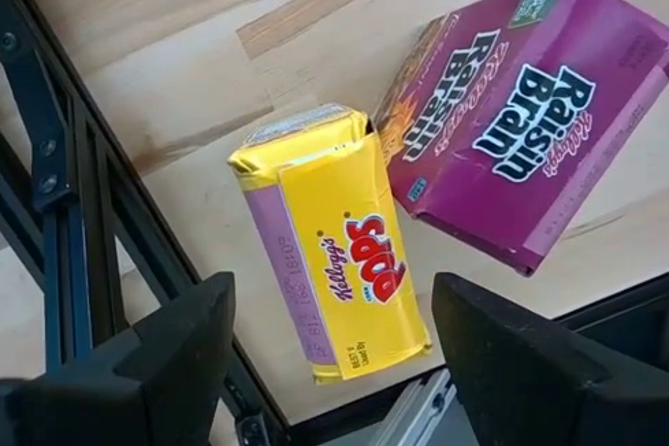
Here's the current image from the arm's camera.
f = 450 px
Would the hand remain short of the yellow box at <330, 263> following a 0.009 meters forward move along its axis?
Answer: Yes.
